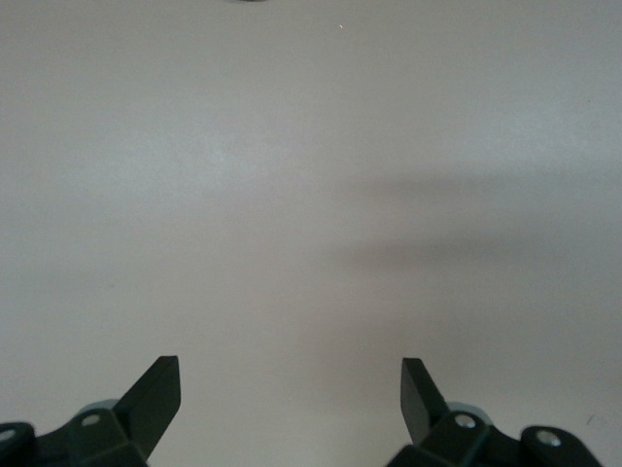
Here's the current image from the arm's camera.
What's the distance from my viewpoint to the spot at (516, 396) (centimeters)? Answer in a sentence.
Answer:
From the viewpoint of this photo, the spot at (516, 396) is 56.9 cm away.
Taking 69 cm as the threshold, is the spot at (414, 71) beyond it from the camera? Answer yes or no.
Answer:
no
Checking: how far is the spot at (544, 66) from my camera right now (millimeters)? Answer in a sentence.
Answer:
In camera coordinates, the spot at (544, 66) has a depth of 486 mm.
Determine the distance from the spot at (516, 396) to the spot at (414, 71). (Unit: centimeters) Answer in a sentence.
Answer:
In the real scene, the spot at (516, 396) and the spot at (414, 71) are separated by 49.8 cm, point to point.
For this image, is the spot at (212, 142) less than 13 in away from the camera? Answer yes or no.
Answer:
no
